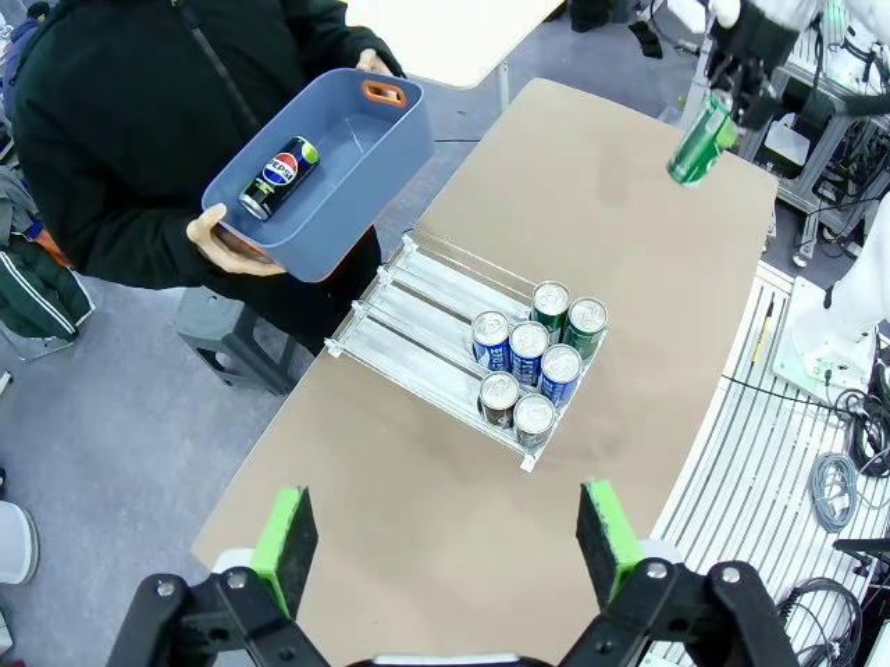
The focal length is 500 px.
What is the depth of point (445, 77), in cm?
107.2
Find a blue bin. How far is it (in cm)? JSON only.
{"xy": [353, 114], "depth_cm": 69.4}
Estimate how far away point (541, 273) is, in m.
0.827
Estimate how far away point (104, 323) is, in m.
2.001
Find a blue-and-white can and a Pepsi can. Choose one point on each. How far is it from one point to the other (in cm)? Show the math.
Blue-and-white can: pixel (561, 361), depth ≈ 61.7 cm
Pepsi can: pixel (530, 336), depth ≈ 63.5 cm
Offset across the image ≈ 4.8 cm
Depth offset = 63.5 - 61.7 = 1.8 cm
Total distance = √(offset across the image² + depth offset²) = √(4.8² + 1.8²) = 5.1 cm
